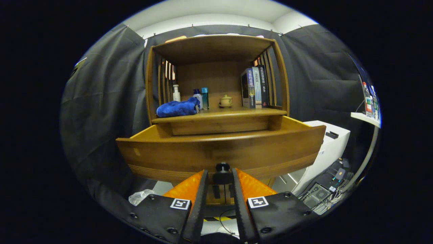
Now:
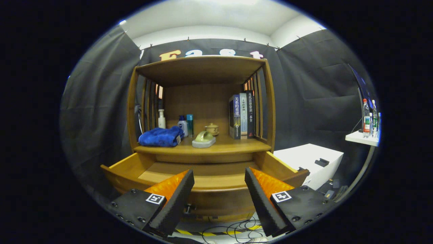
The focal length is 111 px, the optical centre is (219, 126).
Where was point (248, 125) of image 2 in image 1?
[261, 95]
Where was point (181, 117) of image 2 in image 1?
[195, 90]
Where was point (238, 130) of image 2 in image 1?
[253, 99]
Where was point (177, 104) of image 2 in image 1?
[190, 80]
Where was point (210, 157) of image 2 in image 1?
[228, 126]
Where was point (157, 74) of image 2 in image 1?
[172, 52]
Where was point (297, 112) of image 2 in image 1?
[304, 92]
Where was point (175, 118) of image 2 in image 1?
[189, 93]
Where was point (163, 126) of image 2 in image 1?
[178, 100]
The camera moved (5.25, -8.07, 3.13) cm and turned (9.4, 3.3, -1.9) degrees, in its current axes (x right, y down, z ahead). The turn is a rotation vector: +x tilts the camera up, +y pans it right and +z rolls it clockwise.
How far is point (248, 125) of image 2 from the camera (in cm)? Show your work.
Same point in image 1: (261, 95)
Lens distortion: too large to triangulate
Depth: about 54.5 cm
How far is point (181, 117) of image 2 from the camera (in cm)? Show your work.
Same point in image 1: (195, 90)
Lens distortion: too large to triangulate
Depth: about 63.5 cm
